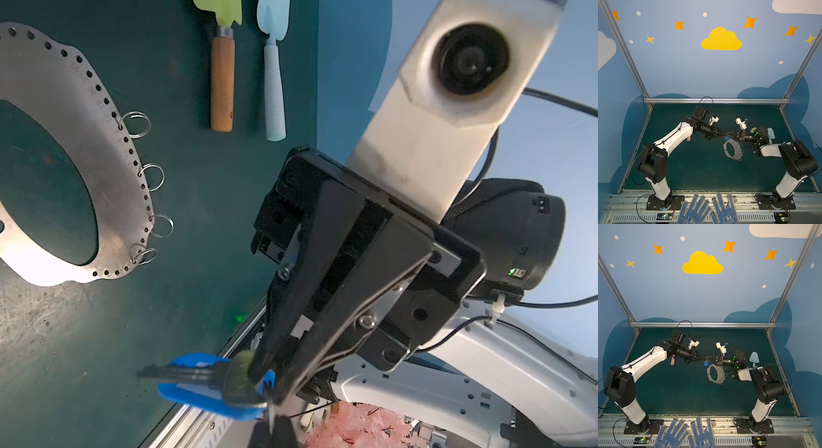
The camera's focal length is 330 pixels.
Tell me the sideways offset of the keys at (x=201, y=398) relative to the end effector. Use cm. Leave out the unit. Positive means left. +3.1
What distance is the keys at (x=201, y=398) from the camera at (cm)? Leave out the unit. 15.0
